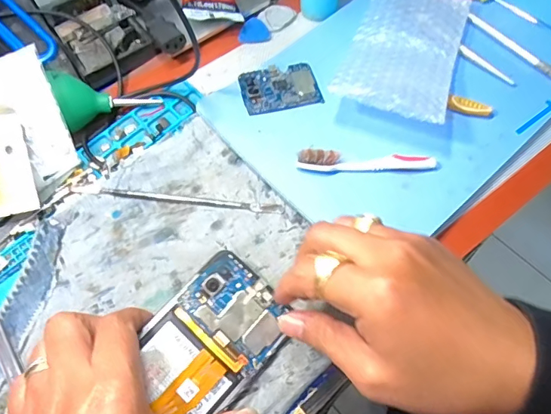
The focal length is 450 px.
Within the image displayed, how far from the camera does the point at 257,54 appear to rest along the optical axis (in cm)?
41.9

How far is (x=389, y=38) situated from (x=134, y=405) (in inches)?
13.30

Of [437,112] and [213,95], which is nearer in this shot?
[437,112]

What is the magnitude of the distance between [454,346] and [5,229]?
319mm

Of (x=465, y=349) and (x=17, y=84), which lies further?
(x=17, y=84)

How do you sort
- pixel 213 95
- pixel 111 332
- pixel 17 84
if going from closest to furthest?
pixel 111 332
pixel 17 84
pixel 213 95

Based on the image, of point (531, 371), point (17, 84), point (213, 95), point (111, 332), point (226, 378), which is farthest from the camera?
point (213, 95)

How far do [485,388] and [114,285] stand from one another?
0.243 m

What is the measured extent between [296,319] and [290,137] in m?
0.161

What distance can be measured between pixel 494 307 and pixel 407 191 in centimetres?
12.9

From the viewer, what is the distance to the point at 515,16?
429mm

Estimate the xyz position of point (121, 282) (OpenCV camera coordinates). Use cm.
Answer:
(-11.0, 5.4, 32.4)

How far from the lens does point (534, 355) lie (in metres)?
0.214

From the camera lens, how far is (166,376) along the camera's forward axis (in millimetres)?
278

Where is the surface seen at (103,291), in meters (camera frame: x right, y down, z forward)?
(-0.122, 0.060, 0.322)

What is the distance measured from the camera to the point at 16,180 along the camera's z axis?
0.332m

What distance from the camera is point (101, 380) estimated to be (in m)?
0.228

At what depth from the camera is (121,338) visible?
0.820ft

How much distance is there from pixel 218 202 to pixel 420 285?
18.0cm

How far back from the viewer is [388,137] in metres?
0.369

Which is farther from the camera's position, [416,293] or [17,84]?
[17,84]

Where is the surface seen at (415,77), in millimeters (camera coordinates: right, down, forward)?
(109, -101, 354)

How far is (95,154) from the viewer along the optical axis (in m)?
0.369
